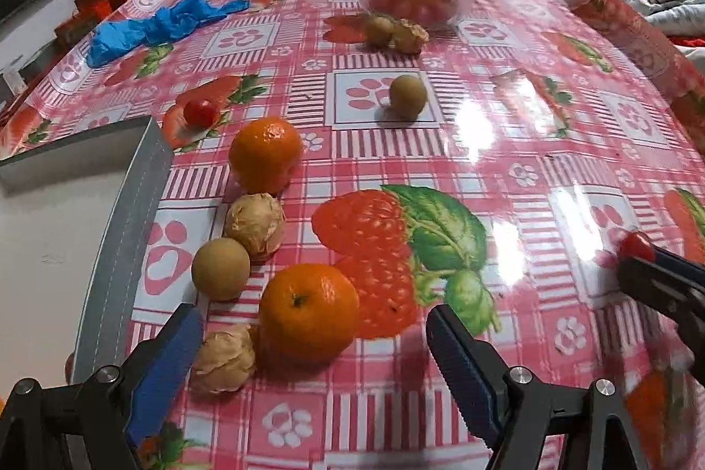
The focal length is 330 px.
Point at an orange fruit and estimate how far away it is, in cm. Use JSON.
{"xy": [265, 152], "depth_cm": 14.7}
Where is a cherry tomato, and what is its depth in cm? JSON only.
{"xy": [200, 114], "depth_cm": 20.6}
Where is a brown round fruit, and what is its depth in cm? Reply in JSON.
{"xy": [409, 95], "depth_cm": 17.9}
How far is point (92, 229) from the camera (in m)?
0.171
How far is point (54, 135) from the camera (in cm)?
25.7
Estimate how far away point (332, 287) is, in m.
0.110
